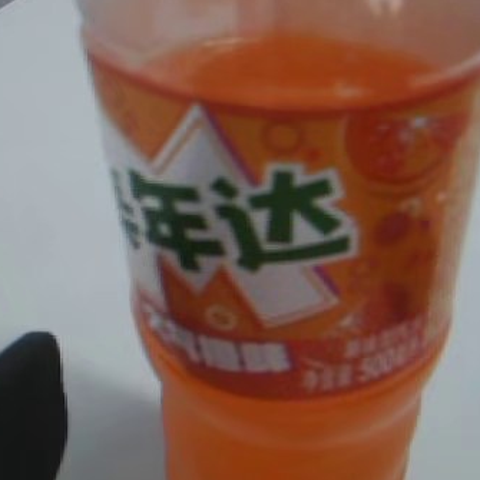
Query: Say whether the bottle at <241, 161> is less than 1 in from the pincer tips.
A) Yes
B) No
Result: B) No
